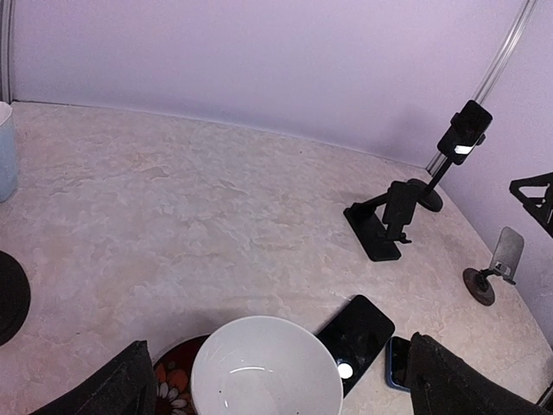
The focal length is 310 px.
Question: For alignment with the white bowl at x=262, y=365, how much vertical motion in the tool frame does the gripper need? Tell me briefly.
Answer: About 0.142m down.

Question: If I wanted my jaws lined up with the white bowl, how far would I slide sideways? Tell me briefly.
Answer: 0.014m left, more or less.

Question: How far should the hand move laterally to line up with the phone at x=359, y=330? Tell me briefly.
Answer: Roughly 0.098m right.

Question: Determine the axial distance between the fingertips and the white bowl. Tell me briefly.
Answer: About 0.095m.

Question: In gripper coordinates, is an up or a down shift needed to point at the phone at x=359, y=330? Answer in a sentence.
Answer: Go down.

